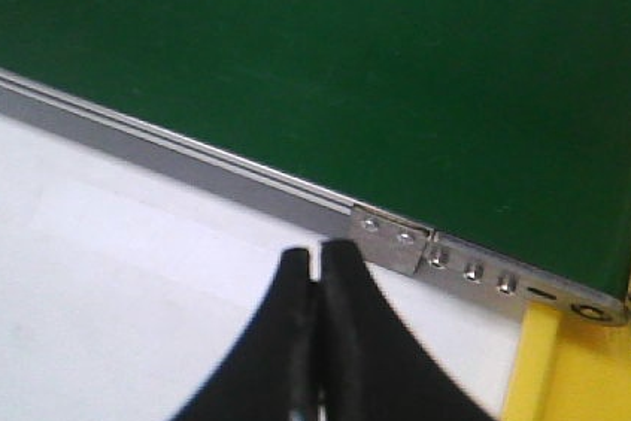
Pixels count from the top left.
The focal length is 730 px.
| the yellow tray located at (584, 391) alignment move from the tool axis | right: 11.8 cm; down: 16.4 cm |
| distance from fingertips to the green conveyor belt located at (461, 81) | 21.7 cm |
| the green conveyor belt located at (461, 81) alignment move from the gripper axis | right: 6.3 cm; down: 3.2 cm |
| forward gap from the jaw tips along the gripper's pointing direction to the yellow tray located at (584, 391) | 16.2 cm |
